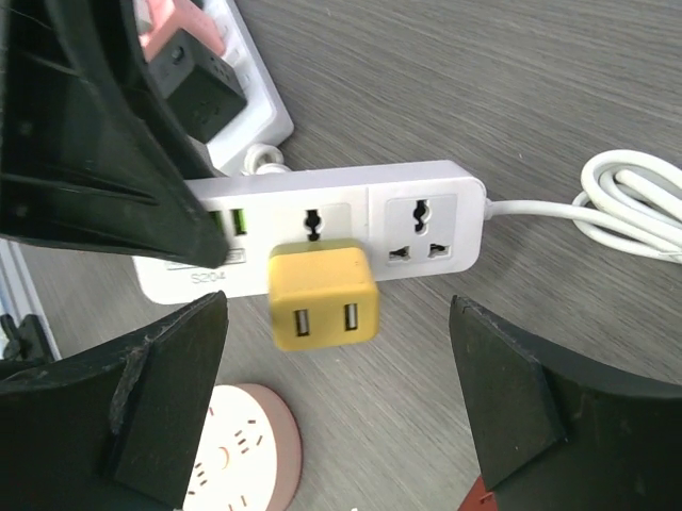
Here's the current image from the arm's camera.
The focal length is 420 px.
Input: Should I advise someone starting from the red cube adapter at (193, 18) to search to the left in the image for the white power strip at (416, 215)?
Output: no
Input: From the viewpoint of someone standing in front of the camera but facing away from the lens, on which side, left or right, does the white power strip sit relative to the black adapter at (199, 87)?
Output: right
Input: Would the left-right distance between the yellow plug and the black adapter at (199, 87) start shrinking if the yellow plug rolled toward the right of the picture?
Output: no
Input: Starting at the yellow plug and applying the offset to the red cube adapter at (193, 18) twice, on which side of the red cube adapter at (193, 18) do you land, left or right?
Output: left
Input: To make 'the red cube adapter at (193, 18) is ___ the camera than the yellow plug' false, which would you put in the blank, farther from or closer to?
Output: closer to
